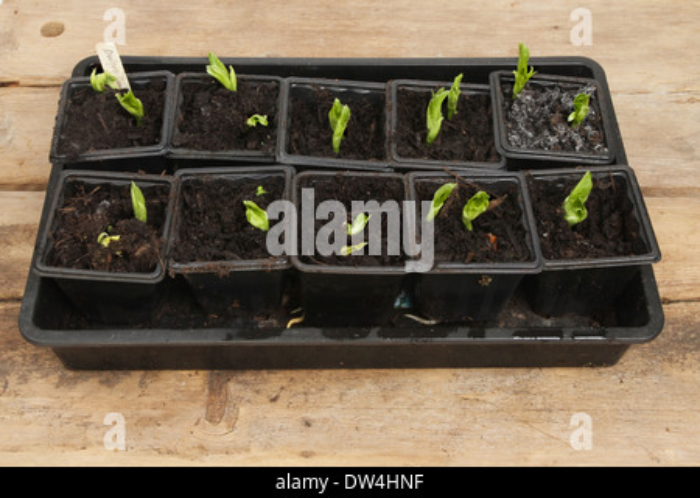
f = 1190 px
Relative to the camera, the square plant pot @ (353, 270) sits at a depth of 68.7 cm.
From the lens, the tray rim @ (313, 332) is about 70.1 cm away.
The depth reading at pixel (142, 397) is 71.3 cm.
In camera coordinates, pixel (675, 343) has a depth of 73.5 cm.
